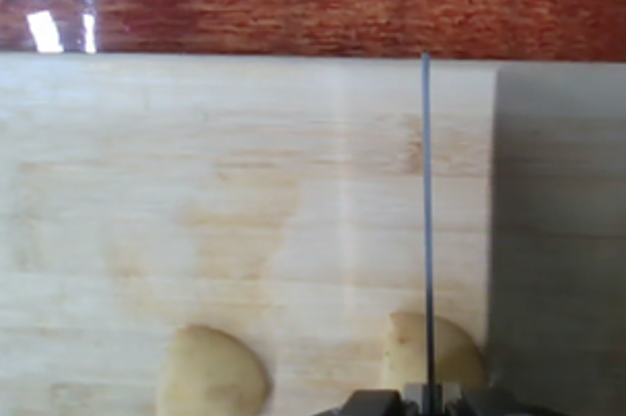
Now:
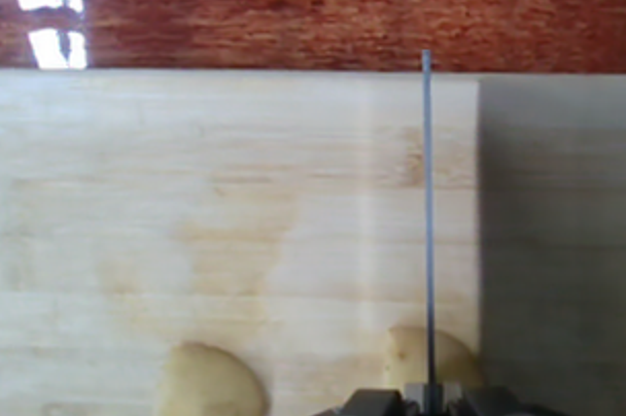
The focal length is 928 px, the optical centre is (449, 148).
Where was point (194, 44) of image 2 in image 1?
[200, 29]
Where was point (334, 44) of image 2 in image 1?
[338, 30]
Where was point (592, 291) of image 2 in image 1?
[591, 279]
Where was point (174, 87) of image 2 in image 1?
[178, 72]
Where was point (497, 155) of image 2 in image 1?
[501, 144]
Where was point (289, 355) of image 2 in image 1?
[291, 338]
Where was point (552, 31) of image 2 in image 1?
[555, 19]
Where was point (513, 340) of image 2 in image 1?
[513, 327]
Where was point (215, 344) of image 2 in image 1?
[218, 328]
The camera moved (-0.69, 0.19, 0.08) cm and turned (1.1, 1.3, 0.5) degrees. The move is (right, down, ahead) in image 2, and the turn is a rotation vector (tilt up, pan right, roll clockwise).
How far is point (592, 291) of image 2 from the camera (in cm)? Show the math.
In image 1: (591, 279)
Lens distortion: small
Corrected for the turn = (591, 279) rotated by (-1.1, -1.3, -0.5) degrees = (571, 296)
Disparity in x = 571 - 592 = -21 px
Pixels from centre = 571 - 449 = 122 px
Depth = (focal length * move right - pixels from centre * move ahead) / disparity = (928 * (-0.69) - 122 * 0.08) / (-21) = (-640.32 - 9.76) / (-21) = -650.08 / (-21) = 31.0 cm
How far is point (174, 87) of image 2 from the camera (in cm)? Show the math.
In image 1: (178, 72)
Lens distortion: small
Corrected for the turn = (178, 72) rotated by (-1.1, -1.3, -0.5) degrees = (155, 92)
Disparity in x = 155 - 174 = -19 px
Pixels from centre = 155 - 449 = -294 px
Depth = (focal length * move right - pixels from centre * move ahead) / disparity = (928 * (-0.69) - (-294) * 0.08) / (-19) = (-640.32 - (-23.52)) / (-19) = -616.8 / (-19) = 32.5 cm
